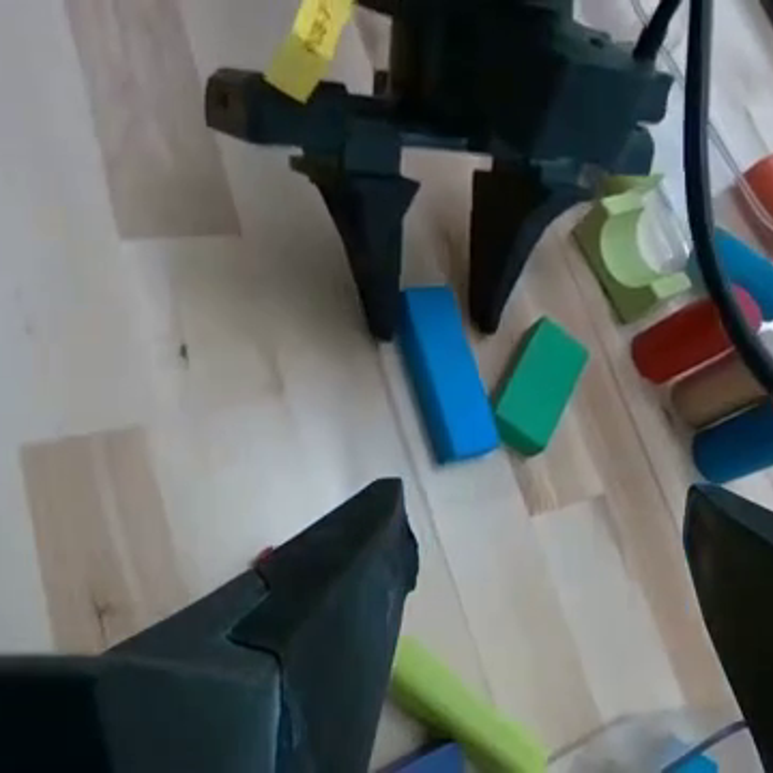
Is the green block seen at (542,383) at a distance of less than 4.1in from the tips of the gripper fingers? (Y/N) N
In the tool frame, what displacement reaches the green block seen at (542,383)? 0.5in right, 2.0in down and 7.8in forward
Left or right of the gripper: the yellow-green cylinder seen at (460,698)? Left
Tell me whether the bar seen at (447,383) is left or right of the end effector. Left
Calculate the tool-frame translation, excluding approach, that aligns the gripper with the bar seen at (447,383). 1.1in left and 1.7in down
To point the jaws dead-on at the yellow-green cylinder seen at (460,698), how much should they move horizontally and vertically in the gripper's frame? 0.8in left and 4.9in down
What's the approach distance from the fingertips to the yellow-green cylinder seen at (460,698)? 3.4in
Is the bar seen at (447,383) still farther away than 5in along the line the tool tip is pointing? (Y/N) Y
